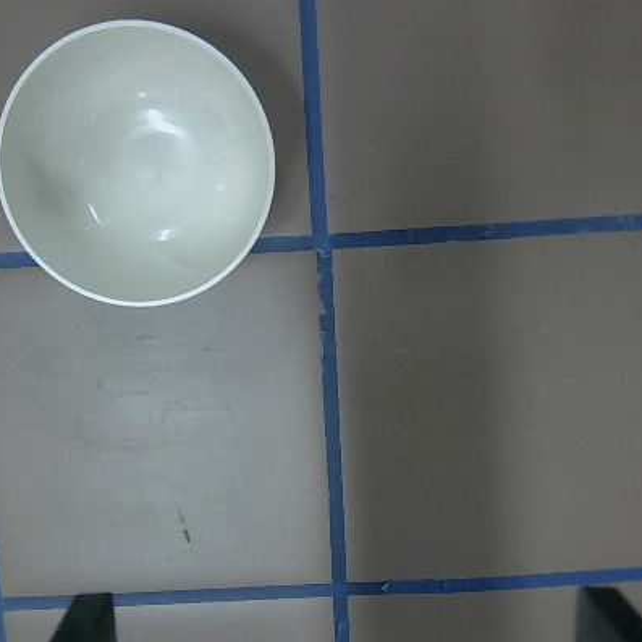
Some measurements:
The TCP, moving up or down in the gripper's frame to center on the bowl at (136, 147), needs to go 13.9 centimeters up.
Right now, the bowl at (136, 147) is 36.5 centimeters from the gripper tips.
